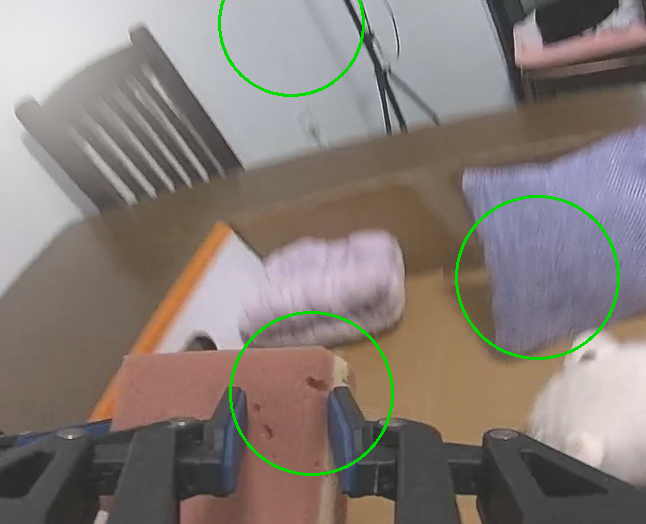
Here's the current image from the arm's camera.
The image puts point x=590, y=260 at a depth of 21.0 centimeters.
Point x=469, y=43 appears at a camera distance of 154.5 centimeters.
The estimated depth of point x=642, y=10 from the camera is 101.2 centimeters.
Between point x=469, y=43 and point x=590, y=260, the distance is 156.5 centimeters.
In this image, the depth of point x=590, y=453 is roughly 14.5 centimeters.
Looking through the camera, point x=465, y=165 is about 26.8 centimeters away.
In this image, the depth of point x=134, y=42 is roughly 95.4 centimeters.
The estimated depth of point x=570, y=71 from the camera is 115.8 centimeters.
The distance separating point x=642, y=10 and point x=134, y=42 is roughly 123.8 centimeters.
